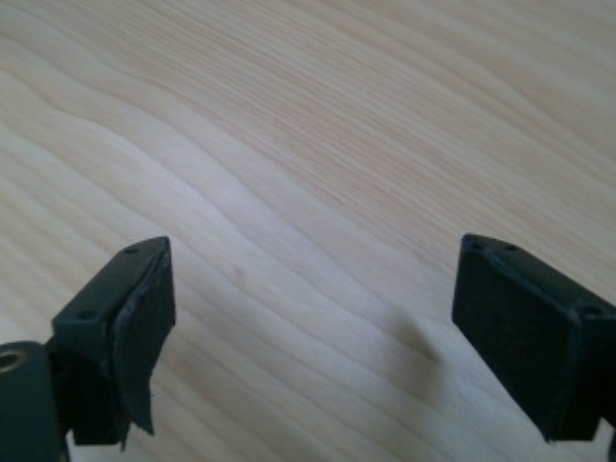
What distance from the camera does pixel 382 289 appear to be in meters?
0.123

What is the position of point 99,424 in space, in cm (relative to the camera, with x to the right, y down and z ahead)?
(-3.2, 3.0, 6.2)

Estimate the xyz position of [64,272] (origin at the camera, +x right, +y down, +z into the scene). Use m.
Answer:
(-0.069, 0.012, 0.114)

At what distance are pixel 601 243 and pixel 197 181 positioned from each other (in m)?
0.131

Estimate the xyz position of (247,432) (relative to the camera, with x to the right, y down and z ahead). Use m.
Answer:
(-0.015, 0.049, 0.100)

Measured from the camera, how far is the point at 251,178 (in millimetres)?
137

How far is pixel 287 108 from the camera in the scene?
6.06 inches

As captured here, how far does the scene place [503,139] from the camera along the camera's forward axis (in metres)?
0.157

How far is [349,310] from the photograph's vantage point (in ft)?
0.388

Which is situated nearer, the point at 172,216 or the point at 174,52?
the point at 172,216

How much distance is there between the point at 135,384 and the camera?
0.218ft

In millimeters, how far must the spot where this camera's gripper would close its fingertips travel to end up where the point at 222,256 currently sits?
28

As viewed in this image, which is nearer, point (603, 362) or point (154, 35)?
point (603, 362)

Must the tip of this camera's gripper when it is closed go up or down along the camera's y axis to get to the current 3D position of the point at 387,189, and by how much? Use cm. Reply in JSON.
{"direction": "up", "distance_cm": 2.0}

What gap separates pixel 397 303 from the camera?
12.1 centimetres

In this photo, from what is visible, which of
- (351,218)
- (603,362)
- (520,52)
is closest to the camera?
(603,362)

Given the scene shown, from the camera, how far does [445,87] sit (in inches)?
6.61

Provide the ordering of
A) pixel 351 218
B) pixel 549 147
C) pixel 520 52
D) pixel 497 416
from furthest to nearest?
1. pixel 520 52
2. pixel 549 147
3. pixel 351 218
4. pixel 497 416

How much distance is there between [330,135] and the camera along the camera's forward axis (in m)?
0.149

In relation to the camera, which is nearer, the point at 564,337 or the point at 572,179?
the point at 564,337

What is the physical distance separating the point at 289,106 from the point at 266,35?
4.2 centimetres

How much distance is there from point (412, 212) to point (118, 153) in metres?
0.099

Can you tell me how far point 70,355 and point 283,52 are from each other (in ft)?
0.473

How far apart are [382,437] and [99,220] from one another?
10.0 cm

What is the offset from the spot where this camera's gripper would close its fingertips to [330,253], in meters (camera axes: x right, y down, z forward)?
(0.006, 0.000, 0.014)

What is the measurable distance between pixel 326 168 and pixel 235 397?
7.7 cm

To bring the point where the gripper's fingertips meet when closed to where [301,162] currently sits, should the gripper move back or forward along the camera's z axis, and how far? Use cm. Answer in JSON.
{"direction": "forward", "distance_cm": 2.9}
